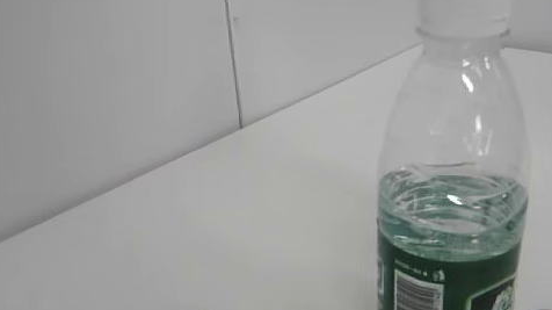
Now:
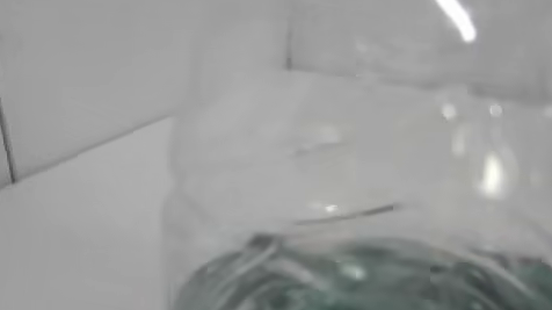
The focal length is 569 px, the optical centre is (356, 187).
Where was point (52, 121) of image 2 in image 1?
[265, 83]
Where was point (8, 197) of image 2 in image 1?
[242, 136]
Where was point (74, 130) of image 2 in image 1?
[278, 90]
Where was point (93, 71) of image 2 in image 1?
[291, 45]
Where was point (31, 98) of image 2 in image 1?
[253, 66]
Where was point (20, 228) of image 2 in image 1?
[253, 156]
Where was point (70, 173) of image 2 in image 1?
[277, 121]
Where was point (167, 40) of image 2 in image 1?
[342, 18]
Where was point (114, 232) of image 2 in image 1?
[312, 161]
